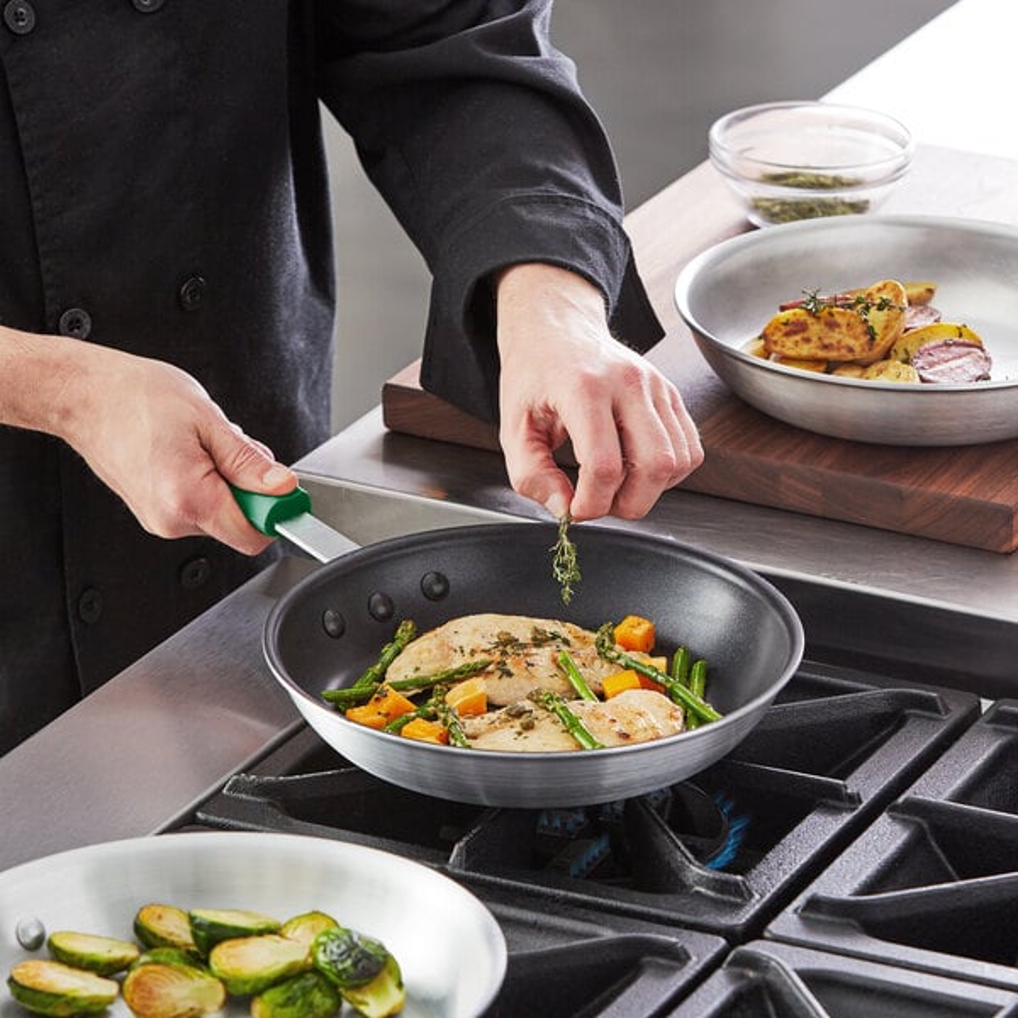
Input: Need the small glass bowl seen at (810, 158)'s length.
Output: 0.13m
Input: Next: overall length of the roasted potato wedge seen at (840, 328).
Output: 0.08m
Input: teleop here, will the sleeve cuff fit between the pads at 0.2m open? Reply YES or NO.
Output: YES
Input: Which sits closer to the camera, the small glass bowl seen at (810, 158) or the sleeve cuff, in this frame?
Output: the sleeve cuff
Input: From where this photo was taken, how far away is the cooked chicken breast seen at (506, 654)?
Output: 1.41m
